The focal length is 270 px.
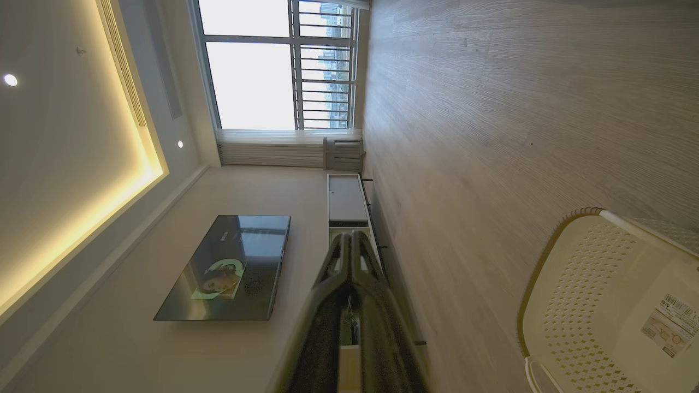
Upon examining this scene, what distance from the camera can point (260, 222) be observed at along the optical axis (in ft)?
8.788

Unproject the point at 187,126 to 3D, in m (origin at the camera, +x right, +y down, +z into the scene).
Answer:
(-2.394, -1.028, 3.983)

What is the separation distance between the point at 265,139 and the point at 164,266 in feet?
7.309

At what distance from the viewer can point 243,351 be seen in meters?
1.652

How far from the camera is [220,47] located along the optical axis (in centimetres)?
385.6

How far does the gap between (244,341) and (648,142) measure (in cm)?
200.1

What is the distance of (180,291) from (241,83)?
10.565 ft

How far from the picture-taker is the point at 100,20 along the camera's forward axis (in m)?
2.648

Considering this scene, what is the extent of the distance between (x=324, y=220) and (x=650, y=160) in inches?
101.40

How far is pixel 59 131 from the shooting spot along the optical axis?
2268 millimetres

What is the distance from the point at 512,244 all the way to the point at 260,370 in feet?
5.038

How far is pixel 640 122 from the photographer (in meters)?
0.413

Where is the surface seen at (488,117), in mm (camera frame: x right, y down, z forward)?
(443, -246, 849)

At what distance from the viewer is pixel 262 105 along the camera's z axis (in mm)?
4184

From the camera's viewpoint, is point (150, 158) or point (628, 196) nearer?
point (628, 196)

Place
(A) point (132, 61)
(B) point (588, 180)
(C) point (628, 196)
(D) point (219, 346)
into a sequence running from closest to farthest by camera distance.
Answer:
(C) point (628, 196)
(B) point (588, 180)
(D) point (219, 346)
(A) point (132, 61)

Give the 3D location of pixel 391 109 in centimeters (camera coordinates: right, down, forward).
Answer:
(34.7, -69.2, 218.3)

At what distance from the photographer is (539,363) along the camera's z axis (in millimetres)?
441

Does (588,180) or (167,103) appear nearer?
(588,180)

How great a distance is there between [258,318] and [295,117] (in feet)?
10.604

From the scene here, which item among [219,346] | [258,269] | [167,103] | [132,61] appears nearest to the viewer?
[219,346]

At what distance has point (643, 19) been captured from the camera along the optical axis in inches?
15.57

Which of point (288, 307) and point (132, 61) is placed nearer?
point (288, 307)
